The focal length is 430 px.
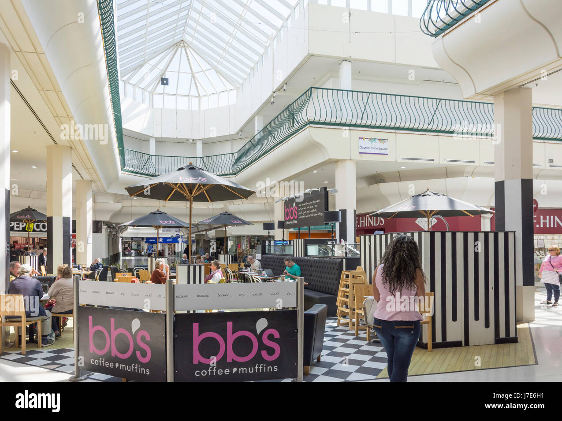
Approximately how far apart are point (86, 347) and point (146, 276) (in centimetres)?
787

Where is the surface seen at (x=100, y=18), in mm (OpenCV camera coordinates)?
(-2256, -2407, 5361)

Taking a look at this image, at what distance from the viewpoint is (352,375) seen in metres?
4.57

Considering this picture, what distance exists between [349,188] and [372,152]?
4.26 feet

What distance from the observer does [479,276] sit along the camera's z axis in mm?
5968

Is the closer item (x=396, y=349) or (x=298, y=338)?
(x=396, y=349)

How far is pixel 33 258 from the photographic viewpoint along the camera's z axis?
1320 centimetres

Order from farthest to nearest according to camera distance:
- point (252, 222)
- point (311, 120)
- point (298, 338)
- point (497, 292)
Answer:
1. point (252, 222)
2. point (311, 120)
3. point (497, 292)
4. point (298, 338)

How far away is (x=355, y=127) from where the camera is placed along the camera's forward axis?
1264 cm

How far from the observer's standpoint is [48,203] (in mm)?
9830

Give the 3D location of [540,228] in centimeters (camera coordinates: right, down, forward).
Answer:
(1051, 72, 1739)

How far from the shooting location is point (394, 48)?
46.8 feet

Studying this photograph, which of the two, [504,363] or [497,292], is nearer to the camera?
[504,363]

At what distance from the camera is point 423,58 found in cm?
1443

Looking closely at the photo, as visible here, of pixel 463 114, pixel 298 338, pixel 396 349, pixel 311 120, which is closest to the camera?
pixel 396 349

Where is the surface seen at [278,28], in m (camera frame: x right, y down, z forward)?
(-0.10, -7.14, 16.81)

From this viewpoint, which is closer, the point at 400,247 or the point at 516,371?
the point at 400,247

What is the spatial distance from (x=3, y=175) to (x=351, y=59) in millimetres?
11232

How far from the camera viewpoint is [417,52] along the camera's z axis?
14.4 m

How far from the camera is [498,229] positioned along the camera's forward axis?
7.49 metres

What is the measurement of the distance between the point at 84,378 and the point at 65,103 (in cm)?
446

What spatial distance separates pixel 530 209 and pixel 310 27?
9.20m
